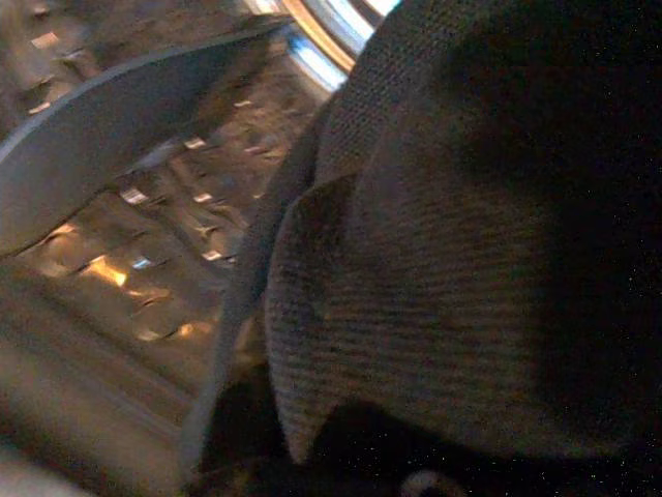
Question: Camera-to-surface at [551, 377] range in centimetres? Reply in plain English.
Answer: It's roughly 6 centimeters from the lens.

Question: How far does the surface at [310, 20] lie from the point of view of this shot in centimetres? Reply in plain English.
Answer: The camera is 42 centimeters from the surface at [310, 20].

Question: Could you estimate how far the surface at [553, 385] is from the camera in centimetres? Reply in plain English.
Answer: 6 centimeters, roughly.

